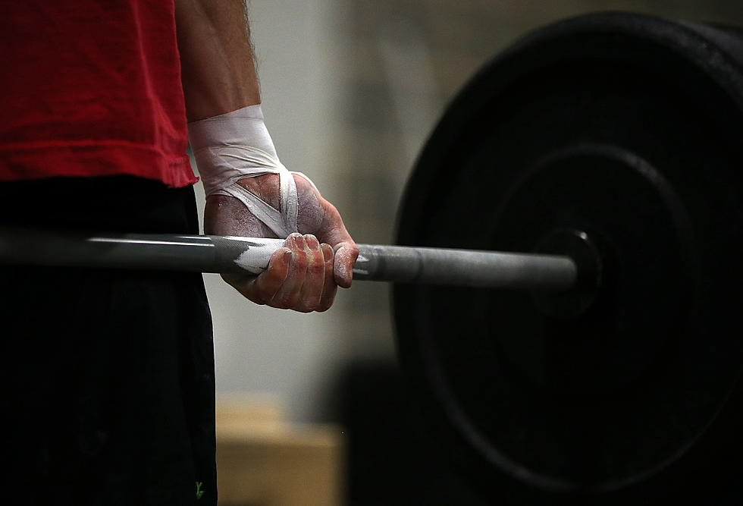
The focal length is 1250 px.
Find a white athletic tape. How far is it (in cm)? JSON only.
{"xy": [244, 159], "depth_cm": 97.8}
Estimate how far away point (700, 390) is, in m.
1.138
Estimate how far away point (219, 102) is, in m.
0.973
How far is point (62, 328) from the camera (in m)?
0.860
